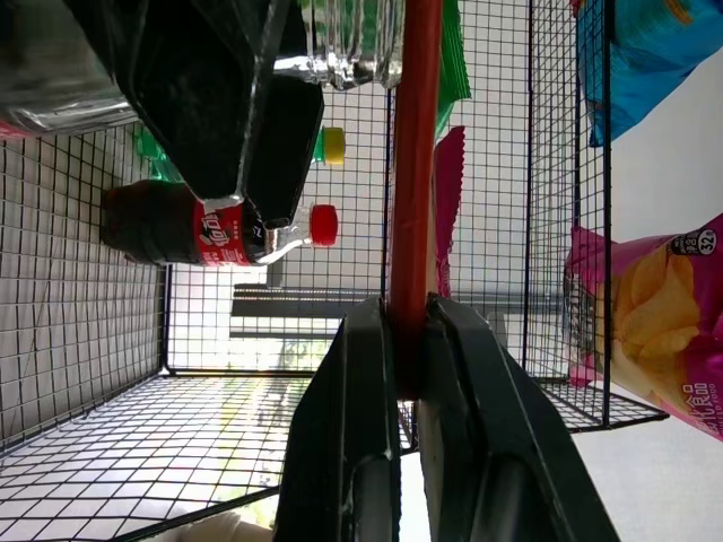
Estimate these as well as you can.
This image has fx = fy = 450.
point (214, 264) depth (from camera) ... 12.4 in
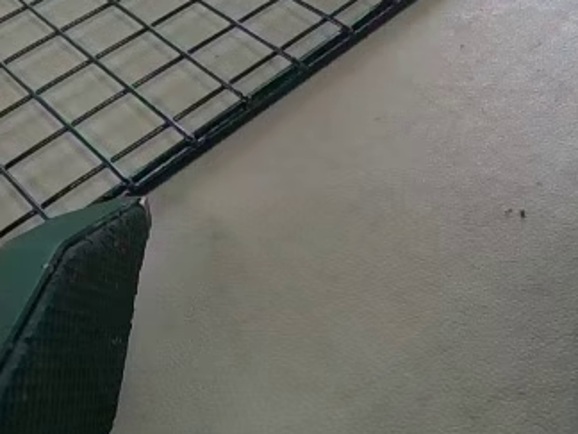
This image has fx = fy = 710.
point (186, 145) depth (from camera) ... 4.9 in
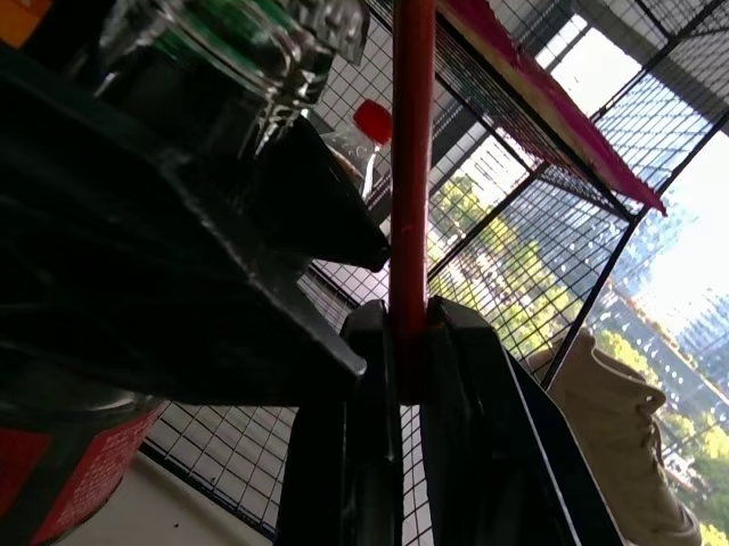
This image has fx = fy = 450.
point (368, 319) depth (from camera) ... 3.3 in
